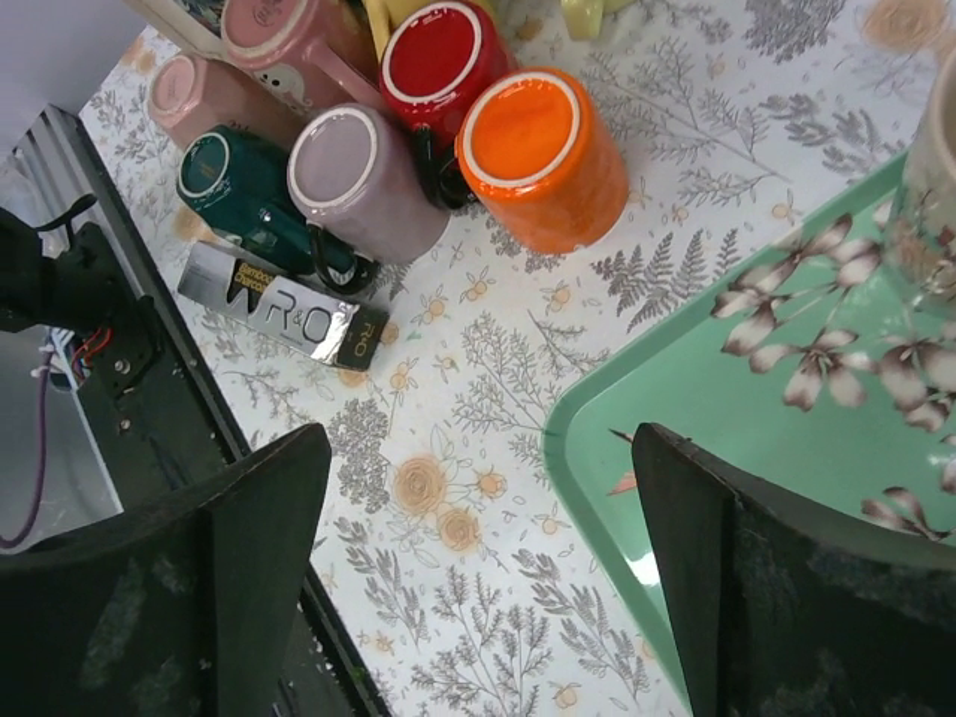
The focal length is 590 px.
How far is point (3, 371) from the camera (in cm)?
62.8
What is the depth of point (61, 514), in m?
0.56
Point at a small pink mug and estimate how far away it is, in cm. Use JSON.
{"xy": [306, 48], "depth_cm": 38.1}
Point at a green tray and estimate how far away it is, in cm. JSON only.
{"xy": [838, 454], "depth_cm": 30.8}
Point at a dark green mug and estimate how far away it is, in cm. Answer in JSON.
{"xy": [230, 182], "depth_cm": 38.3}
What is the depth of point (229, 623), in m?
0.09
